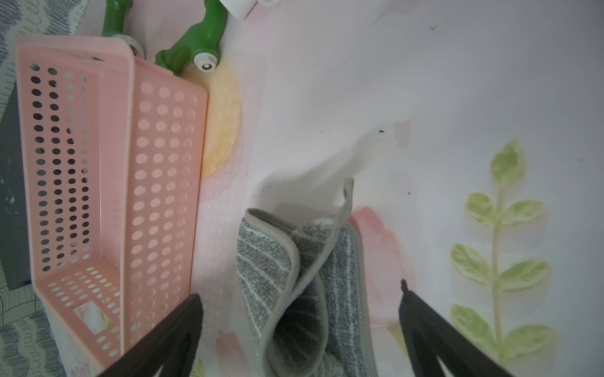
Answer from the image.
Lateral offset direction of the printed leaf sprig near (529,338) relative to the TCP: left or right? right
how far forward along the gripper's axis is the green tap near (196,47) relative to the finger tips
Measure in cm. 19.0
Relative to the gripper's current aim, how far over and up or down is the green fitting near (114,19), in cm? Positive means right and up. -25.4, 14.9
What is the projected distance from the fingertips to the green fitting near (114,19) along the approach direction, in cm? 28.6
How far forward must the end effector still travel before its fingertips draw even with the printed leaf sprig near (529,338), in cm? 2.5
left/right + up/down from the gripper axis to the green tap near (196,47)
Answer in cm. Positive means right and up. -10.8, 11.0
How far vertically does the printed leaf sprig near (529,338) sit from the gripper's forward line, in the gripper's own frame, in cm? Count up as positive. -6.5
